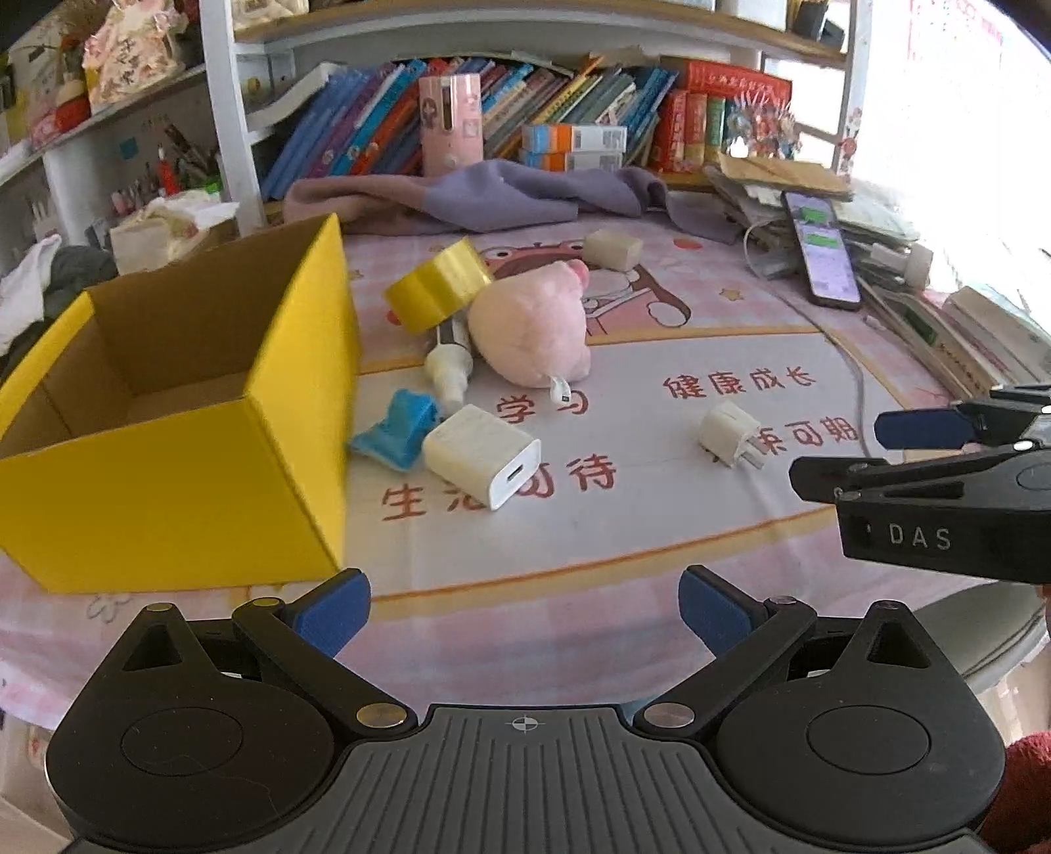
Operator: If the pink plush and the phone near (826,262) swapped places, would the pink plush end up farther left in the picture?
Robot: no
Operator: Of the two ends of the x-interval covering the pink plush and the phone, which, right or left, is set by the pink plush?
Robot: left
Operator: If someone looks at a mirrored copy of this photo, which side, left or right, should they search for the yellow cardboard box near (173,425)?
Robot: right
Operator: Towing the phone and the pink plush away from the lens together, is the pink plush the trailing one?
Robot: yes
